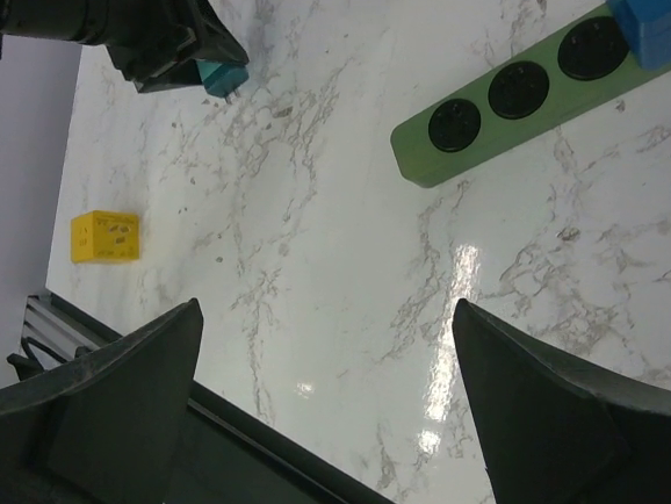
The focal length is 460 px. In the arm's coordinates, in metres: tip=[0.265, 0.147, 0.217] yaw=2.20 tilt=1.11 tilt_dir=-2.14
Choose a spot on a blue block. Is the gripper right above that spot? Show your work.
Blue block: at (657, 4)
Spot straight below the gripper: (502, 307)
Gap right in the image ≈ 0.100 m
Gap up in the image ≈ 0.130 m
Image right, in the arm's axes = (cos(yaw), sin(yaw)) = (cos(2.20), sin(2.20)) = (-0.589, 0.808)
Image up, in the arm's axes = (-sin(yaw), cos(yaw)) = (-0.808, -0.589)
Move = gap right × image right + gap up × image up = 0.100 × (-0.589, 0.808) + 0.130 × (-0.808, -0.589) = (-0.164, 0.004) m
Goal = tip + move = (0.265, 0.147) + (-0.164, 0.004) = (0.101, 0.151) m
Length of the move = √((-0.164)² + 0.004²) = 0.164 m
Lined up (within 0.02 m)? 0.164 ≥ 0.02, so no
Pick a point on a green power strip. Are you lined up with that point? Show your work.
Green power strip: at (462, 131)
Spot straight below the gripper: (502, 307)
Gap right in the image ≈ -0.010 m
Gap up in the image ≈ 0.117 m
Image right, in the arm's axes = (cos(yaw), sin(yaw)) = (cos(2.20), sin(2.20)) = (-0.589, 0.808)
Image up, in the arm's axes = (-sin(yaw), cos(yaw)) = (-0.808, -0.589)
Move = gap right × image right + gap up × image up = -0.010 × (-0.589, 0.808) + 0.117 × (-0.808, -0.589) = (-0.089, -0.077) m
Goal = tip + move = (0.265, 0.147) + (-0.089, -0.077) = (0.176, 0.070) m
Length of the move = √((-0.089)² + (-0.077)²) = 0.118 m
Lined up (within 0.02 m)? 0.118 ≥ 0.02, so no
